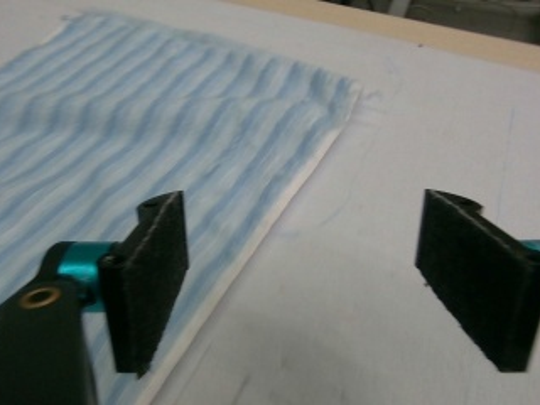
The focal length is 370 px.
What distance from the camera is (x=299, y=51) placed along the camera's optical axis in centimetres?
28.0

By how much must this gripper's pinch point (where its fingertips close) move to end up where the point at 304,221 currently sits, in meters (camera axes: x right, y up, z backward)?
(0.010, -0.001, -0.074)

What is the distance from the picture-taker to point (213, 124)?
230mm

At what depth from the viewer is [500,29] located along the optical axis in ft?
4.658

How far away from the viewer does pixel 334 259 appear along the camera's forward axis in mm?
173

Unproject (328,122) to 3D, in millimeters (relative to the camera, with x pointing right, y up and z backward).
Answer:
(36, 50, -231)

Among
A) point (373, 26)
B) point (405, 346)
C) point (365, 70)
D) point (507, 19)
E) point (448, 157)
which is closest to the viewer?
point (405, 346)

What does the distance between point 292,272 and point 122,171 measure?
0.112m

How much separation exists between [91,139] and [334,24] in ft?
0.711

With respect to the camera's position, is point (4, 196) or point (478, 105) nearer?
point (4, 196)

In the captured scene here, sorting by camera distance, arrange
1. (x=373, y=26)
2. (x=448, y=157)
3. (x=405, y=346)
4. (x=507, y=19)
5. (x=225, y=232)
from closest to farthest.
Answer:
(x=405, y=346)
(x=225, y=232)
(x=448, y=157)
(x=373, y=26)
(x=507, y=19)

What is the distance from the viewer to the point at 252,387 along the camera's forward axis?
14.0 cm

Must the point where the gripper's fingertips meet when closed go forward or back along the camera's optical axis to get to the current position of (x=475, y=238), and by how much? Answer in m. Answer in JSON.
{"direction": "back", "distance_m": 0.035}

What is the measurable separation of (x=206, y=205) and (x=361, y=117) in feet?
0.377

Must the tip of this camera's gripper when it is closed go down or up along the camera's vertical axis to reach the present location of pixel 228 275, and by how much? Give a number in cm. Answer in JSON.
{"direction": "down", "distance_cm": 2.5}

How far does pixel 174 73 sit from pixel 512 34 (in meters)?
1.602

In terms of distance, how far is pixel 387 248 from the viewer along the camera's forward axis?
6.95 inches

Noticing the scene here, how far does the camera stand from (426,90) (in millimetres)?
250

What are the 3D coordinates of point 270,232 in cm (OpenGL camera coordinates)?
(0.0, -1.5, -18.3)

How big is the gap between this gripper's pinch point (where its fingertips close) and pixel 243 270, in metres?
0.065

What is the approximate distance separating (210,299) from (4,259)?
0.103 m

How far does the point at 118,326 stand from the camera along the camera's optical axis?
0.072 metres

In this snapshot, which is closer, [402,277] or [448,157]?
[402,277]

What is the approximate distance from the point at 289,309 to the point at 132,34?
0.841 feet

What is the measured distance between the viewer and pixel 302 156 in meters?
0.214

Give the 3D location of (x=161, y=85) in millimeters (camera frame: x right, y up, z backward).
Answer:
(-75, 81, -251)

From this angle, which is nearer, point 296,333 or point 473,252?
point 473,252
